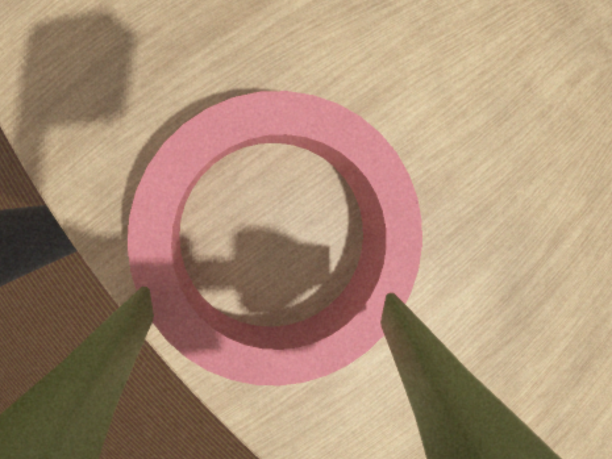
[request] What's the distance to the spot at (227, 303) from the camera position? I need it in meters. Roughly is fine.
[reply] 0.15 meters
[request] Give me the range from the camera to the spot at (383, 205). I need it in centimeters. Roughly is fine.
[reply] 13 centimeters
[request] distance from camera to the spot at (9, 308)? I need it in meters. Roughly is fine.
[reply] 0.83 meters
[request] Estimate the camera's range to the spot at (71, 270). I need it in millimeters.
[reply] 870 millimeters
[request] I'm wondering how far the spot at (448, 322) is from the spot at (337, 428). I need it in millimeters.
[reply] 75 millimeters
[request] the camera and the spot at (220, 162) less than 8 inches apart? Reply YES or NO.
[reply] YES
